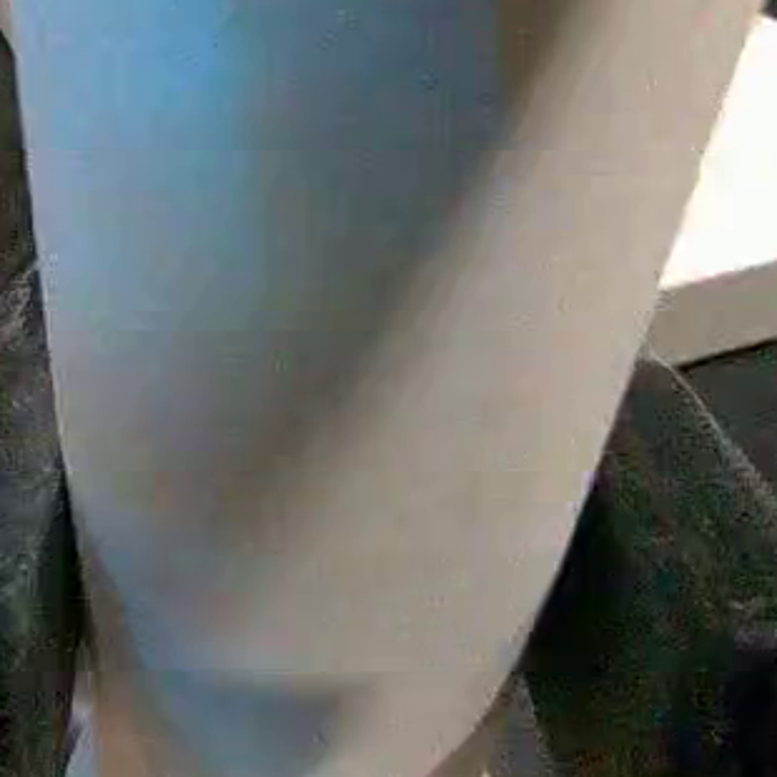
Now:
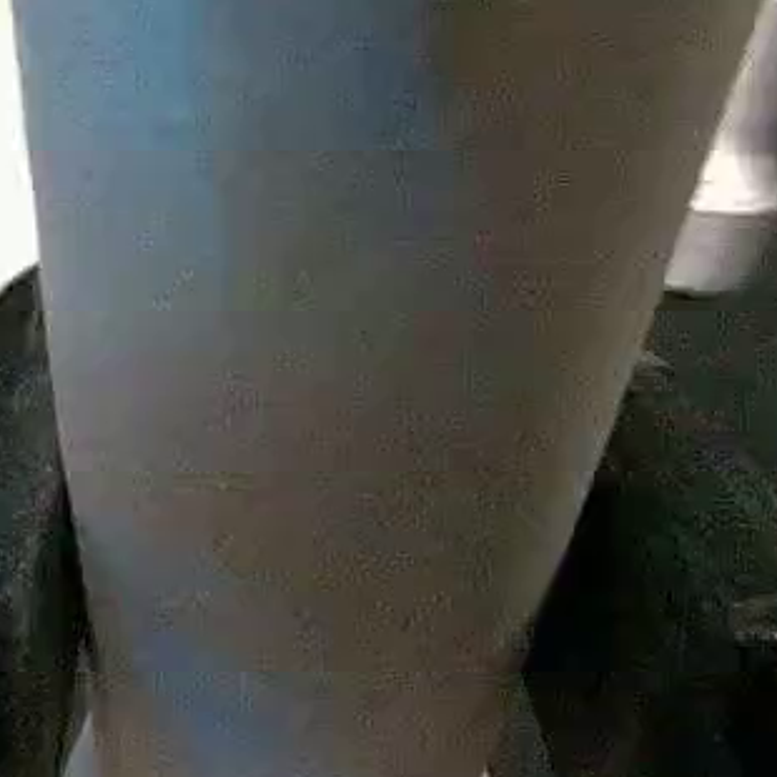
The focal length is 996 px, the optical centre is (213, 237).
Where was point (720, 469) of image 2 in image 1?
on the gripper
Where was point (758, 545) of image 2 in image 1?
on the gripper
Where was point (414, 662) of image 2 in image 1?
on the gripper
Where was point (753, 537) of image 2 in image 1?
on the gripper
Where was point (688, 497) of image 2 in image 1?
on the gripper
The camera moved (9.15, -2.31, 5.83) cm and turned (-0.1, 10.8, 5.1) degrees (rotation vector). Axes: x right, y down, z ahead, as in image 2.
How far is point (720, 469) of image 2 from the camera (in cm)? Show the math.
Same point in image 1: it moves with the camera, so can't triangulate
Depth ~ 6.7 cm
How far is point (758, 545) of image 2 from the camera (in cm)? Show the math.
Same point in image 1: it moves with the camera, so can't triangulate
Depth ~ 6.1 cm
